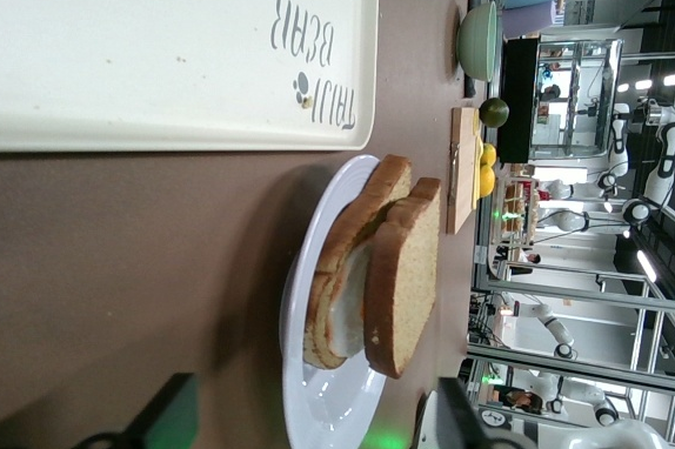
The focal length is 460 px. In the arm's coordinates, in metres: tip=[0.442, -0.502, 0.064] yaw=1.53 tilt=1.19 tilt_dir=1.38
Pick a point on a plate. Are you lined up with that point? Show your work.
Plate: at (331, 422)
Where the gripper would land if lowered straight down: (160, 367)
Offset right in the image ≈ 0.123 m
Offset up in the image ≈ -0.104 m
Image right, in the arm's axes = (cos(yaw), sin(yaw)) = (cos(1.53), sin(1.53)) = (0.041, 0.999)
Image up, in the arm's axes = (-sin(yaw), cos(yaw)) = (-0.999, 0.041)
Move = offset right · image right + offset up · image up = 0.123 · (0.041, 0.999) + (-0.104) · (-0.999, 0.041) = (0.109, 0.119) m
Goal = tip + move = (0.442, -0.502) + (0.109, 0.119) = (0.551, -0.383) m
Distance to move = √(0.109² + 0.119²) = 0.161 m
Lined up (within 0.02 m)? 0.161 ≥ 0.02, so no
